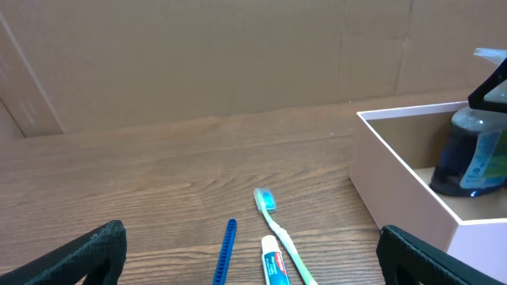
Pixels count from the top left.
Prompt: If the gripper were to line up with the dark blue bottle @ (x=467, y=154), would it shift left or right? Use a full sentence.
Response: For alignment with the dark blue bottle @ (x=467, y=154), the direction of travel is right.

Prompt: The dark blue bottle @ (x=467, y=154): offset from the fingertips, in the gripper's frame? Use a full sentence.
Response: Move the gripper 24.2 cm to the right, 6.6 cm down and 18.4 cm forward.

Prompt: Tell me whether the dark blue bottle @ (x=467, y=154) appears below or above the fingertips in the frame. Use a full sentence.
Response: In the frame, the dark blue bottle @ (x=467, y=154) is above the fingertips.

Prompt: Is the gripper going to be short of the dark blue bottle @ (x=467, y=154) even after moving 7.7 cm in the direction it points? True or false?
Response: True.

